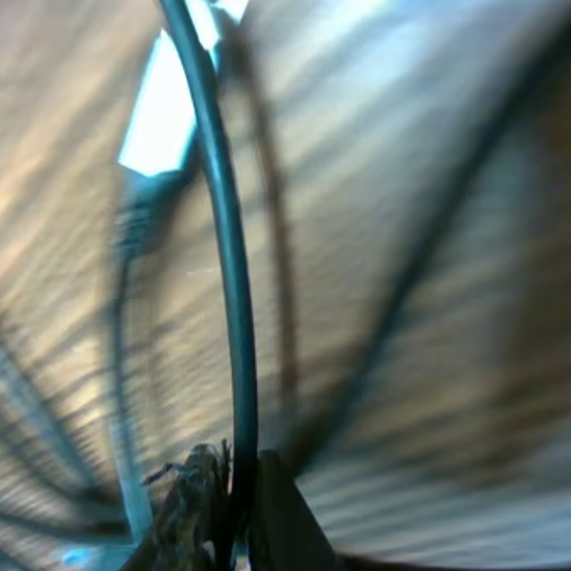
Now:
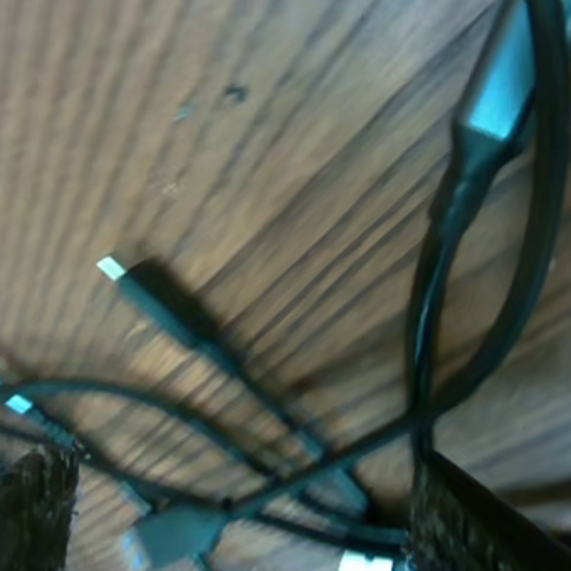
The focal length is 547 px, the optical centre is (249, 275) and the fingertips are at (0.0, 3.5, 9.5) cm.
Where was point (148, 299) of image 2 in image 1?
out of view
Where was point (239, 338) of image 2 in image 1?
out of view
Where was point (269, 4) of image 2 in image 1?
out of view
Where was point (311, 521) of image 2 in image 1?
[39, 507]
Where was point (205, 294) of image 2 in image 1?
out of view
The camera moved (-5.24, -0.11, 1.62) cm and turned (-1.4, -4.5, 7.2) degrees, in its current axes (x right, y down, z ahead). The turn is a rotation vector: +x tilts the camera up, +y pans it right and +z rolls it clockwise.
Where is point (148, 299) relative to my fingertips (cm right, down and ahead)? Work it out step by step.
In image 1: out of view, so can't triangulate
Estimated depth ≈ 12.5 cm
Right of the camera = (x − centre x) × depth / focal length = (148 − 249) × 12.5 / 547 = -2.3 cm
Down from the camera = (y − centre y) × depth / focal length = (299 − 275) × 12.5 / 547 = 0.5 cm
Offset = (right, down, depth) − fingertips = (-2.3, 0.5, 12.5) − (0.0, 3.5, 9.5) = (-2.3, -3.0, 3.0) cm
If I closed now, would that point be between the fingertips? no
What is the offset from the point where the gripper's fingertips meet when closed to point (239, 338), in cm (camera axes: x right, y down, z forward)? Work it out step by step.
In image 1: out of view, so can't triangulate
Estimated depth ≈ 13.2 cm
Right of the camera = (x − centre x) × depth / focal length = (239 − 249) × 13.2 / 547 = -0.2 cm
Down from the camera = (y − centre y) × depth / focal length = (338 − 275) × 13.2 / 547 = 1.5 cm
Offset = (right, down, depth) − fingertips = (-0.2, 1.5, 13.2) − (0.0, 3.5, 9.5) = (-0.2, -2.0, 3.7) cm
If I closed now, would that point be between the fingertips? no
